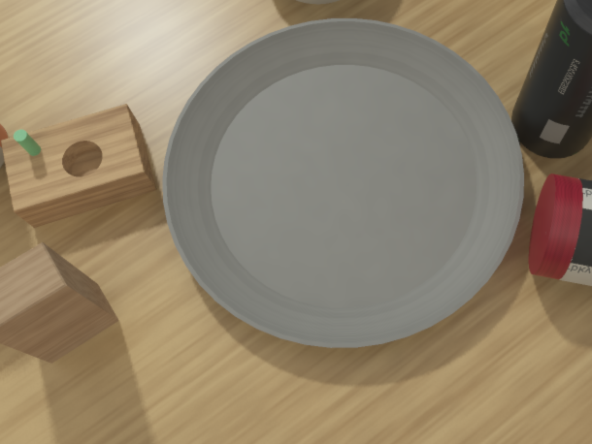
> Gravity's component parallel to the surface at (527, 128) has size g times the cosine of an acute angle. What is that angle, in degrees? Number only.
0
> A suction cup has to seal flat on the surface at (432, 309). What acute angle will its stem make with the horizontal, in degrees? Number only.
56
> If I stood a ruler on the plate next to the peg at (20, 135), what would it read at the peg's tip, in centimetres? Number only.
2
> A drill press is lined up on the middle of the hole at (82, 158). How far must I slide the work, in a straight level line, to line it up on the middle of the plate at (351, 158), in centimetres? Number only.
16
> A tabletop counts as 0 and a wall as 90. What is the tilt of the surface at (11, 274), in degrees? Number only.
0
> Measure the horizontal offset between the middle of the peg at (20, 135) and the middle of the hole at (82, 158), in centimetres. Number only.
3
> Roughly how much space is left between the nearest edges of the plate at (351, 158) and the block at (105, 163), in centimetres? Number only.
1
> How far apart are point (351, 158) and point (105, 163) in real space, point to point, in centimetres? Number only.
15
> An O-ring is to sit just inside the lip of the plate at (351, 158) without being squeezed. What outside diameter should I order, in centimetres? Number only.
22
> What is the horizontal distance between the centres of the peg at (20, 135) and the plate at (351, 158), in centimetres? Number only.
19
